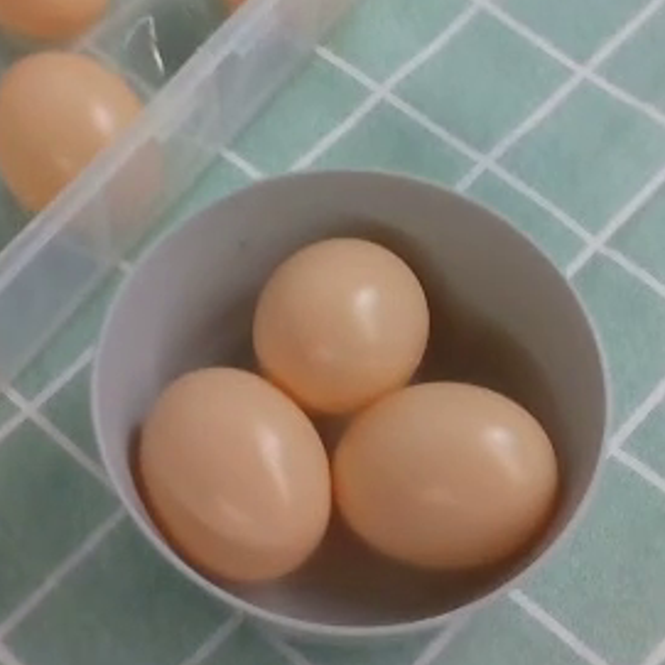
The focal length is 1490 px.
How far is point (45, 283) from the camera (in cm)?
36.3
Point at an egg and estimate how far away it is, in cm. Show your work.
Pixel: (234, 462)
Endpoints: (234, 369), (234, 580)
Apparent size = 580 - 369 = 211 px
True size: about 4.9 cm
Depth = focal length * true size / apparent size = 1490 * 4.9 / 211 = 34.6 cm
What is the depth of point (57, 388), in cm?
39.0
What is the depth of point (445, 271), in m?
0.381
